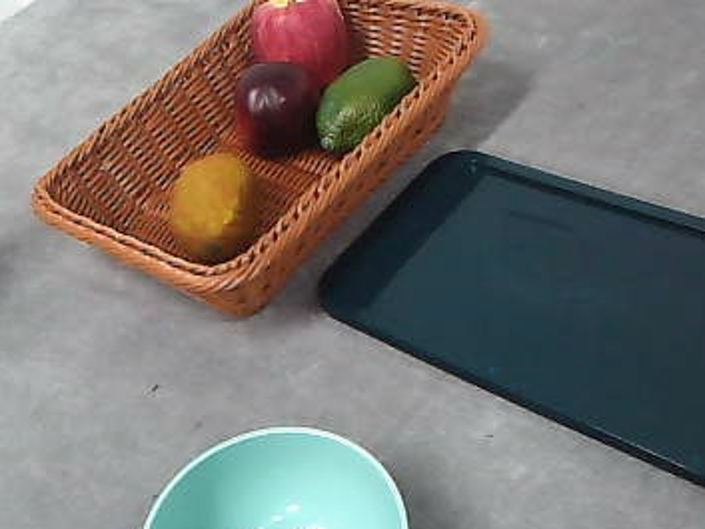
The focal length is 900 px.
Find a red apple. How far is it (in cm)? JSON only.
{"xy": [296, 26], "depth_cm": 62.5}
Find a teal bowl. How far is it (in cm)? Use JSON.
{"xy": [268, 486], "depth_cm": 43.6}
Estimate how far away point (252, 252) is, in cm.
50.0
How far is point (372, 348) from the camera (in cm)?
52.1
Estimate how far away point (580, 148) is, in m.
0.593
